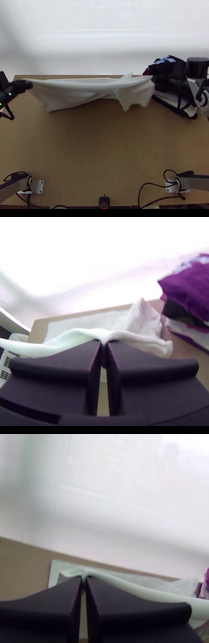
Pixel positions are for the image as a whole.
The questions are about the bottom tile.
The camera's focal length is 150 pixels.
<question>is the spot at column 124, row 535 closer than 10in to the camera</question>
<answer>No</answer>
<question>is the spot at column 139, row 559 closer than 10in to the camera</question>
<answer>No</answer>
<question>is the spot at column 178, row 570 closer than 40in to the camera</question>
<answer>Yes</answer>
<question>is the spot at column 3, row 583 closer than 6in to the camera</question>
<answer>No</answer>
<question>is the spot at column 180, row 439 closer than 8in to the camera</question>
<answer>No</answer>
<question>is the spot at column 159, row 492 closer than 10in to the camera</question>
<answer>No</answer>
